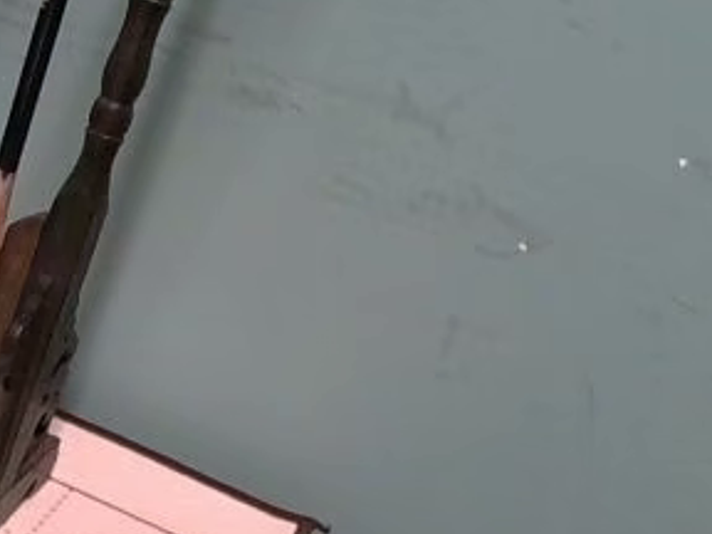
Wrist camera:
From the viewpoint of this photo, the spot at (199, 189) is 0.398 meters away.
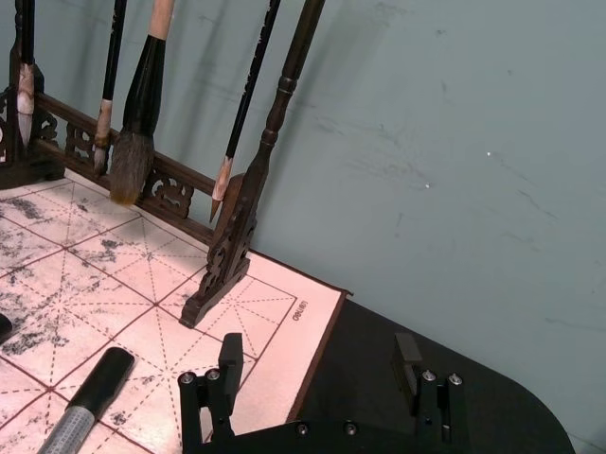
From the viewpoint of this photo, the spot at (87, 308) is 0.284 meters away.
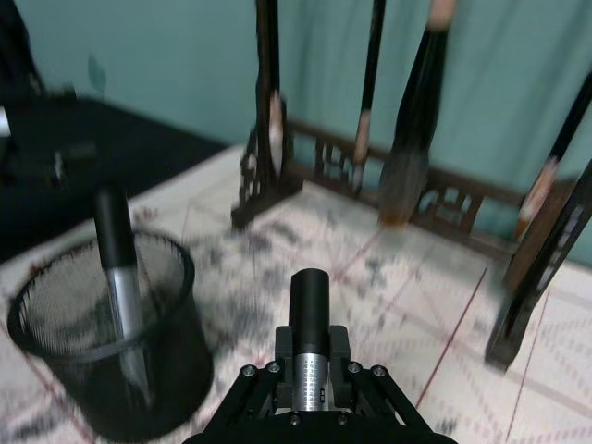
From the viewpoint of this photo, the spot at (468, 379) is 0.215 meters away.
